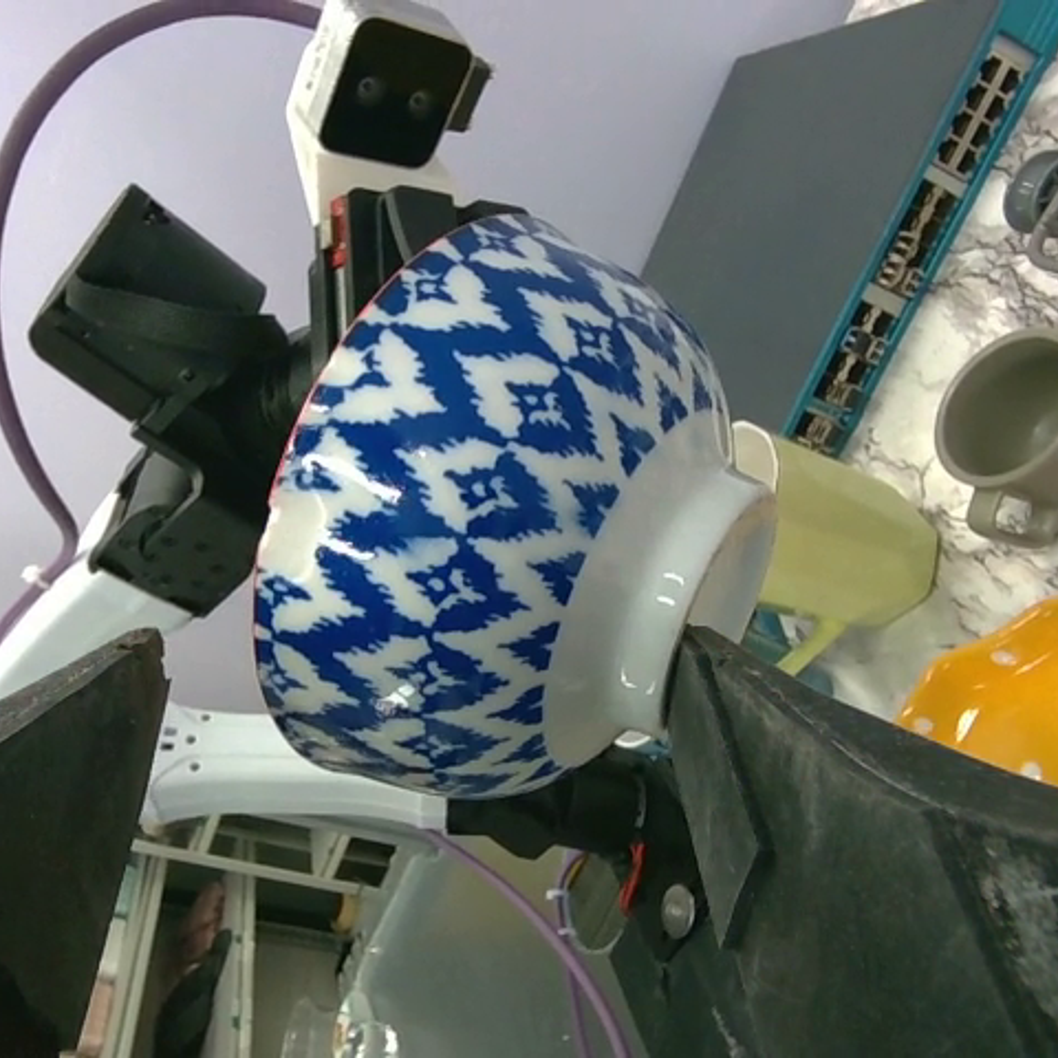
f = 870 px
camera-relative depth of the yellow mug versus the bowl at pixel 514,505: farther or closer?
Answer: farther
is a 0.14 metres opening between the fingers too small for the bowl at pixel 514,505? (yes/no)
Answer: no
Going by the photo, to move the yellow mug to where the bowl at pixel 514,505 is, would you go right or left?
Answer: left
